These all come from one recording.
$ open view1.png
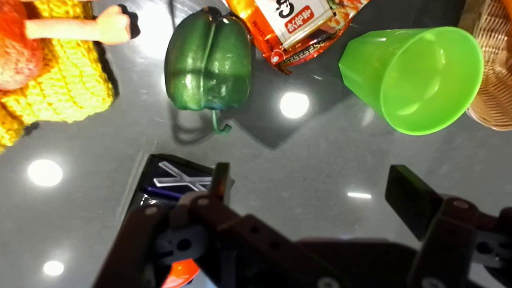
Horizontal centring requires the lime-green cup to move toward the left.
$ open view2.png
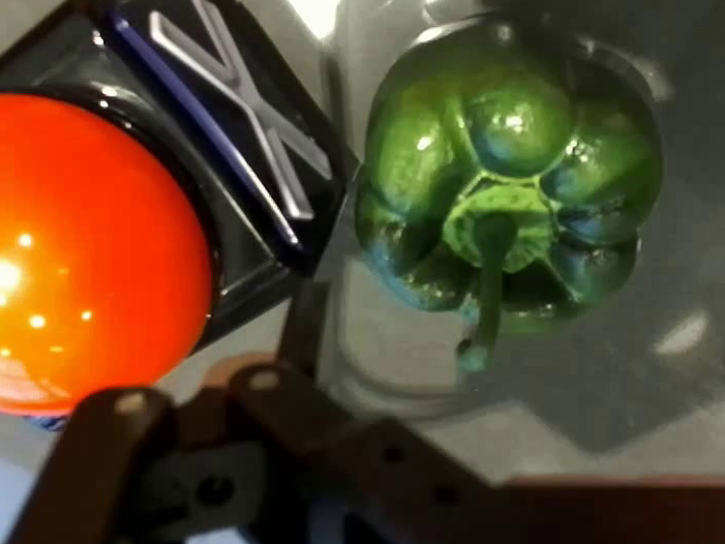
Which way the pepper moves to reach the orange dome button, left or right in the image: left.
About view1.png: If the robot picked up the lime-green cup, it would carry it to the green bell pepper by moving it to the left in the frame.
